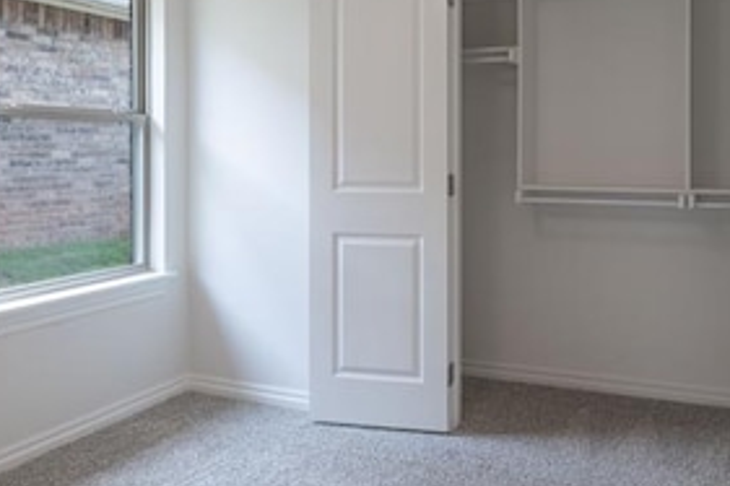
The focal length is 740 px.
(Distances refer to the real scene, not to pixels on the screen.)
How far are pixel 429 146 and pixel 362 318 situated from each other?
820 mm

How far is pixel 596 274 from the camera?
372 cm

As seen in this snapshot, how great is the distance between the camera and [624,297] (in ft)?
12.0

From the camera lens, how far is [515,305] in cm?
395

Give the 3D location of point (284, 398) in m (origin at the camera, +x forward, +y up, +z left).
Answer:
(3.74, -0.72, 0.37)

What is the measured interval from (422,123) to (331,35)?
58 centimetres

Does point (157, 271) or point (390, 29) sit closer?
point (390, 29)

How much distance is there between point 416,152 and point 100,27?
1620 mm

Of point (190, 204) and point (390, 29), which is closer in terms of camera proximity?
point (390, 29)

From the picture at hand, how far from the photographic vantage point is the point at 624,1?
11.3ft

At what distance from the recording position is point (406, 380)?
3326 mm

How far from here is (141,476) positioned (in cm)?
299

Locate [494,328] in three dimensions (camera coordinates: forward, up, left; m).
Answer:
(4.02, -0.44, -0.70)

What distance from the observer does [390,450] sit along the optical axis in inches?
124

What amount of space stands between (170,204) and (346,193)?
1.01 meters

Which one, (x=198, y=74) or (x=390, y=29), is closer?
(x=390, y=29)

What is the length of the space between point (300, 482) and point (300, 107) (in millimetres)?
1643

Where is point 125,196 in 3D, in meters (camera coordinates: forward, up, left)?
(3.76, 0.25, 1.16)

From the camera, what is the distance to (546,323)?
12.7ft

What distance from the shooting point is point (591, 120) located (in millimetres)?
3641

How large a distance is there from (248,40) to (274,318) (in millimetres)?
1367
